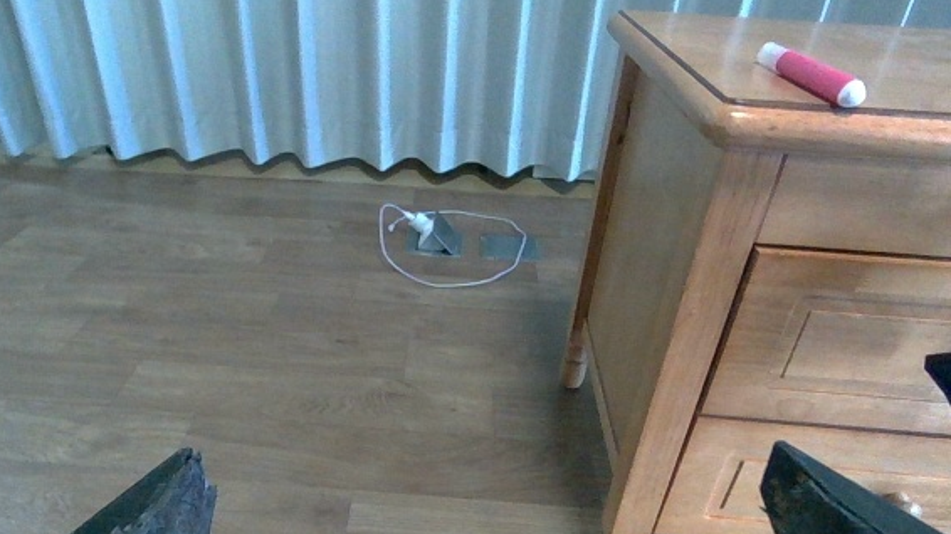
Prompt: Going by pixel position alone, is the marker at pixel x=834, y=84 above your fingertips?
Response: yes

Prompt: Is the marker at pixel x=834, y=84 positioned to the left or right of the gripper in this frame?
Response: right

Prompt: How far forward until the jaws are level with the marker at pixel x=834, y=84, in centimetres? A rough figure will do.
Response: 34 cm

